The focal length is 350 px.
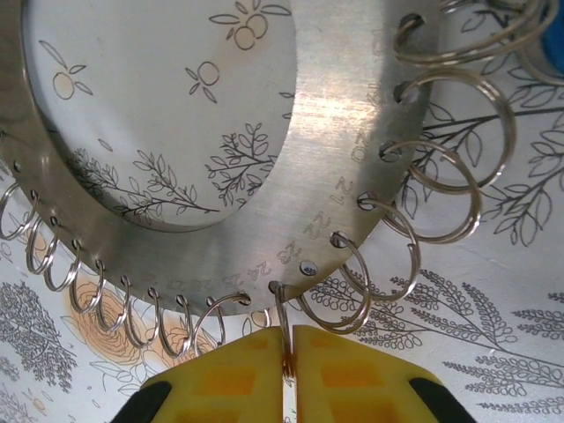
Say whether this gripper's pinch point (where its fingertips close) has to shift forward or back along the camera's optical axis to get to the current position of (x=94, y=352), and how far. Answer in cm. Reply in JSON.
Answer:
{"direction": "forward", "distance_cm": 5.4}

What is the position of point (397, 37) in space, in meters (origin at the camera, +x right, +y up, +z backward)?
(0.022, 0.033, -0.065)

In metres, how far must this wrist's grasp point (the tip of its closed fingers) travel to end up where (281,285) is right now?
0.02

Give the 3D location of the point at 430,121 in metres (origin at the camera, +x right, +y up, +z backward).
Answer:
(0.029, 0.018, -0.069)

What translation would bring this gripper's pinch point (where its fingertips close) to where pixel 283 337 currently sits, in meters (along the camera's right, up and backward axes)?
(-0.001, 0.005, 0.010)

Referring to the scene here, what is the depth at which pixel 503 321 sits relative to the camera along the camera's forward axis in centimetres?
7.7

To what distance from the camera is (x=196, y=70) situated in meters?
0.09

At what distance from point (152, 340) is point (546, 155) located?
5.17 inches

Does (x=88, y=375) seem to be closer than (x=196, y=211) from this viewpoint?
No

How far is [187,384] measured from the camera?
0.06 m

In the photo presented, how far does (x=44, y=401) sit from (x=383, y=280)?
20.3cm

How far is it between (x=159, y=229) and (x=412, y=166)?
7.7 cm

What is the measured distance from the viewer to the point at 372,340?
0.09m

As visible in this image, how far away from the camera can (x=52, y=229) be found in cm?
12.2

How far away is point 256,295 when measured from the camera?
9.8 centimetres

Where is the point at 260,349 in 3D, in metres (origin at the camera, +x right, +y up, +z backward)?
(-0.005, -0.031, -0.076)

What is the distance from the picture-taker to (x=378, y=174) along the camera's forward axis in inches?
2.94

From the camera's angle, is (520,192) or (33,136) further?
(33,136)

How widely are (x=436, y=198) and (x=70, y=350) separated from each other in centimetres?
16.7

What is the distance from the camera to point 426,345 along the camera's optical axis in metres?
0.09

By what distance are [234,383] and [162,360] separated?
0.246ft

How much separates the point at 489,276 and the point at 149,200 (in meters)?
0.09

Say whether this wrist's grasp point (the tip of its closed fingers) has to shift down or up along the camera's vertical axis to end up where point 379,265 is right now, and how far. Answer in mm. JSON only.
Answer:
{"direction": "up", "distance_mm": 22}

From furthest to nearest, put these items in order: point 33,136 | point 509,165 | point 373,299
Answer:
1. point 33,136
2. point 373,299
3. point 509,165

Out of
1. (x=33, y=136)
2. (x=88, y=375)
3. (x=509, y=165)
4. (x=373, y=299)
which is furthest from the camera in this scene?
(x=88, y=375)

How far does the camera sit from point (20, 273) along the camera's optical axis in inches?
5.87

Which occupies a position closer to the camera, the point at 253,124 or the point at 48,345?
the point at 253,124
